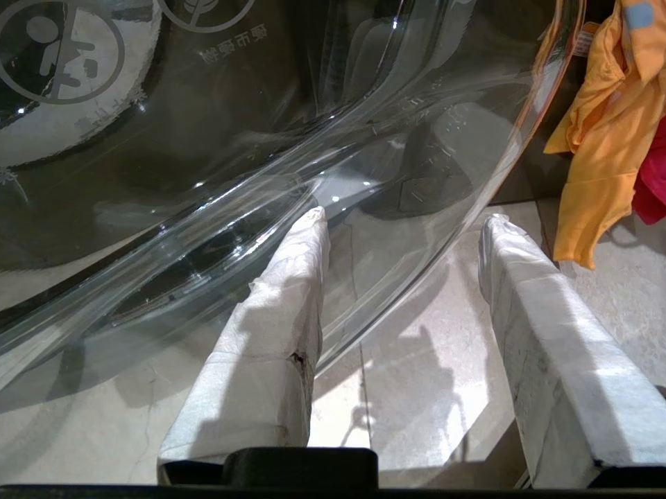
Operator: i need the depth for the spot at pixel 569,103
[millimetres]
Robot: The spot at pixel 569,103 sits about 527 millimetres away.
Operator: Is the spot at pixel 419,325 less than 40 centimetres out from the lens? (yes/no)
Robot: No
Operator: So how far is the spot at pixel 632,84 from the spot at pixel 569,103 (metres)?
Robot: I get 0.077 metres.
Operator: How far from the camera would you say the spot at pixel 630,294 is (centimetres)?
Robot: It's about 71.6 centimetres away.
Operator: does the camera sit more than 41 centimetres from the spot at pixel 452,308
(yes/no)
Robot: Yes
